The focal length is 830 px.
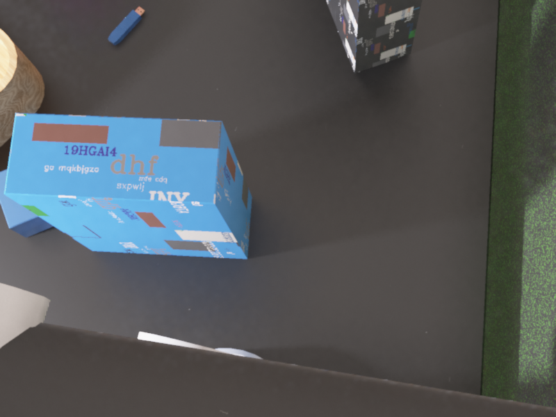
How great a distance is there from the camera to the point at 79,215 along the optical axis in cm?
60.9

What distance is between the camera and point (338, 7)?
74.4 centimetres

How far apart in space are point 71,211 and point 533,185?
1.299 feet

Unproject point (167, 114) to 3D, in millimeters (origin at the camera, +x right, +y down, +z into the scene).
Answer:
(-105, -90, 786)

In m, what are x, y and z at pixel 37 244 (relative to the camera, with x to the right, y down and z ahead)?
(-0.222, 0.033, 0.765)

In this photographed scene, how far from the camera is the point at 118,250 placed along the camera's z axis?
2.455 feet

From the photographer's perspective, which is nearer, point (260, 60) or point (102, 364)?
point (102, 364)

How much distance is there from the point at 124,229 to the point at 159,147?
11.6 centimetres

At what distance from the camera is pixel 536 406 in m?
0.389

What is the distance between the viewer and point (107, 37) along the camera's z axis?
80.9cm

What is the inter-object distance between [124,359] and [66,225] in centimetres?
32.6

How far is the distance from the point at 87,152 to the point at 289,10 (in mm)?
321

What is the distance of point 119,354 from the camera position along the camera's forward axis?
0.346 metres

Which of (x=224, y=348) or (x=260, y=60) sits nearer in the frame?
(x=224, y=348)

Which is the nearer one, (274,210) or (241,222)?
(241,222)

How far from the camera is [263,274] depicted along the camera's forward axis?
74.4 centimetres

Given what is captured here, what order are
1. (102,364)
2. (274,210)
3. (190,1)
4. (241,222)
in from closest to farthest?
(102,364) → (241,222) → (274,210) → (190,1)

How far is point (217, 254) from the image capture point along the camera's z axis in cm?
73.2

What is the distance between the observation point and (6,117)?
0.761 m

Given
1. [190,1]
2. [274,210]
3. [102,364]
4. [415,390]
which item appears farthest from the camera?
[190,1]

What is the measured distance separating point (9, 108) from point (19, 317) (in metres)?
0.457

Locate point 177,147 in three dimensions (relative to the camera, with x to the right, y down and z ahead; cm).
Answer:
(-6.7, -4.1, 55.4)

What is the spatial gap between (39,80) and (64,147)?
0.258 meters
